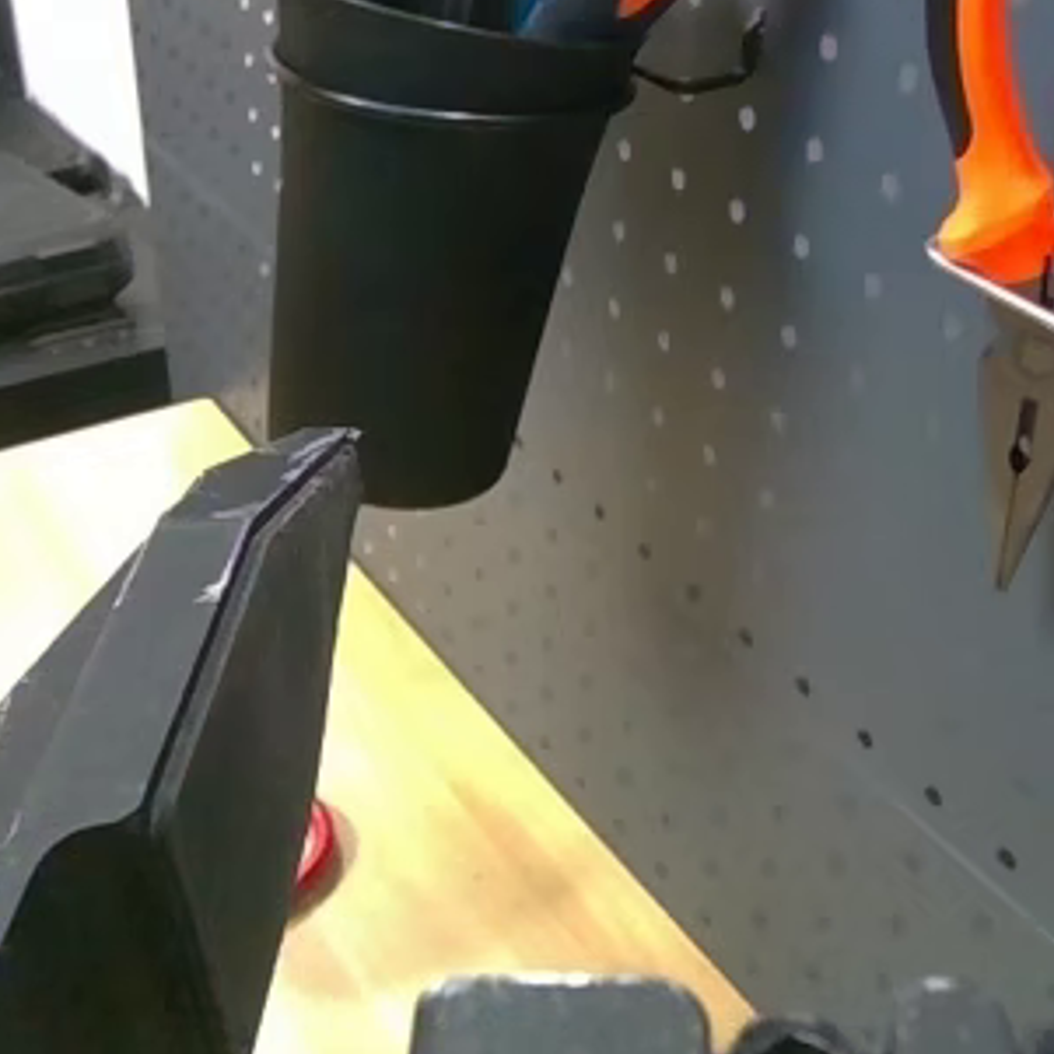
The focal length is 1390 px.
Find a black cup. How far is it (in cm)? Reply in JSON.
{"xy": [439, 141], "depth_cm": 28.9}
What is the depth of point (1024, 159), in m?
0.24
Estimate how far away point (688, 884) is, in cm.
45.7
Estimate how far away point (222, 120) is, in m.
0.63
